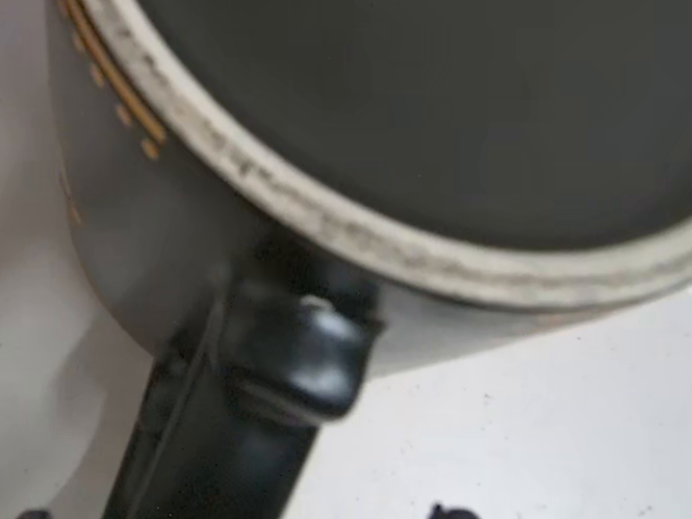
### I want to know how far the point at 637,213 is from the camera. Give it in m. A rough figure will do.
The distance from the camera to the point at 637,213 is 0.08 m.

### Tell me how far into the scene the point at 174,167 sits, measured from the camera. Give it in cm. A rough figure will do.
Along the camera's viewing axis, the point at 174,167 is 7 cm out.

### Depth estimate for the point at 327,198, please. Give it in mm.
The point at 327,198 is at a depth of 65 mm.

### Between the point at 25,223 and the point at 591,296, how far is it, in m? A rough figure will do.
The direct distance between the point at 591,296 and the point at 25,223 works out to 0.13 m.

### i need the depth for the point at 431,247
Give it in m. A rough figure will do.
In this image, the depth of the point at 431,247 is roughly 0.07 m.

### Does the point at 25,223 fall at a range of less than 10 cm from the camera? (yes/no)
No

